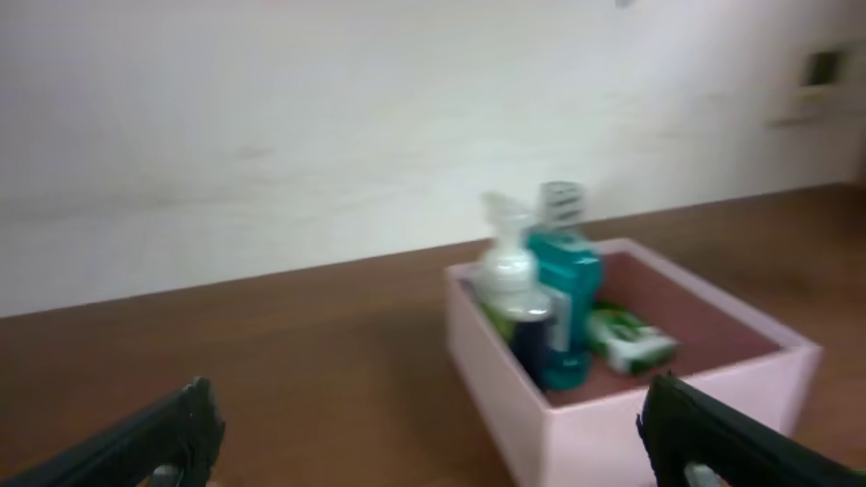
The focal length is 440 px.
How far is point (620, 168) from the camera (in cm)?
71.9
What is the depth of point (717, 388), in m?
0.267
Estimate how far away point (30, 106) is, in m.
0.483
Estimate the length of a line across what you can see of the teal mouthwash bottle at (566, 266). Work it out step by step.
Actual size ≈ 17.4 cm
Edges: (556, 181), (580, 383)
Apparent size = √((580 - 556)² + (383 - 181)²) = 203 px
